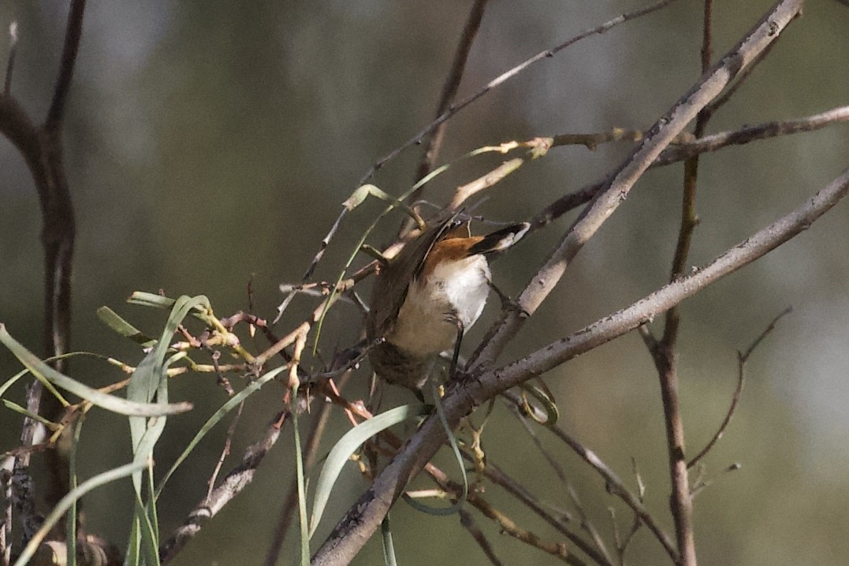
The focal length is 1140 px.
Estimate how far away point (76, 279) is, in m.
0.565
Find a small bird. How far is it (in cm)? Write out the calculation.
Location: (430, 298)
Endpoints: (377, 376), (520, 223)
Apparent span = √((520 - 377)² + (376 - 223)²) = 209 px
Actual span ≈ 8.2 cm
Depth = focal length · actual span / apparent span = 1140 · 8.2 / 209 = 44.7 cm
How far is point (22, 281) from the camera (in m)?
0.569
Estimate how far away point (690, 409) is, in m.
0.636
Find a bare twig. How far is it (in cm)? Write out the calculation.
Location: (738, 389)
Endpoints: (688, 467), (789, 307)
Apparent span = √((789 - 688)² + (467 - 307)²) = 189 px
Actual span ≈ 8.5 cm
Depth = focal length · actual span / apparent span = 1140 · 8.5 / 189 = 51.3 cm
